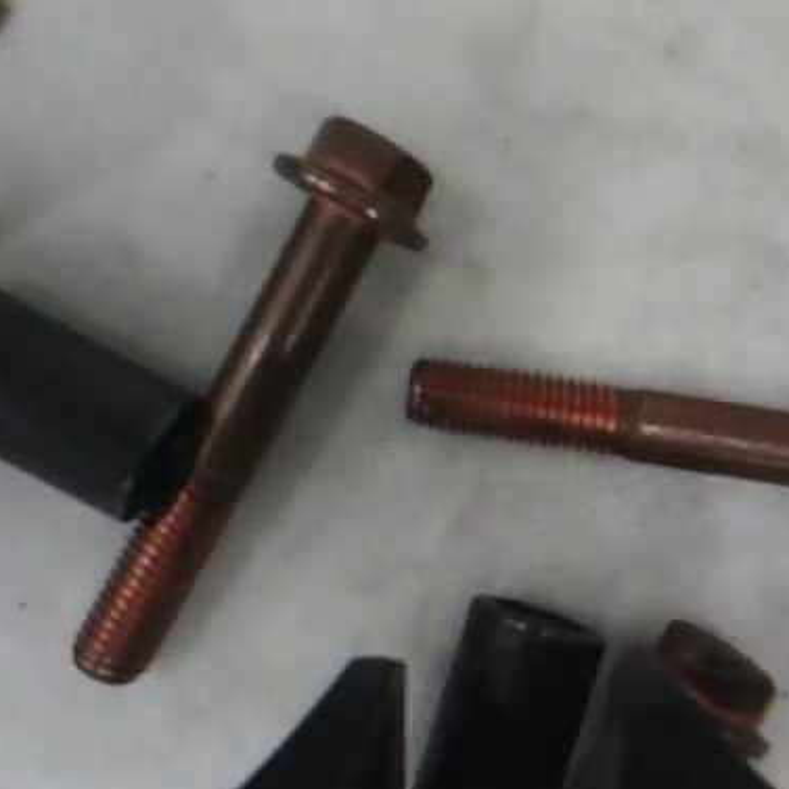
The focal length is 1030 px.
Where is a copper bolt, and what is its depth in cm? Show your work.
Location: (367, 187)
Opposite edges: (181, 607), (378, 134)
Size in the image = √((378 − 181)² + (607 − 134)²) = 512 px
True size ≈ 6.3 cm
Distance from the camera = focal length × true size ÷ size in the image = 1030 × 6.3 ÷ 512 = 12.7 cm
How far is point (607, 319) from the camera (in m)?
0.137
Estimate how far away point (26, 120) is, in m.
0.130
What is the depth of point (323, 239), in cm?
12.3
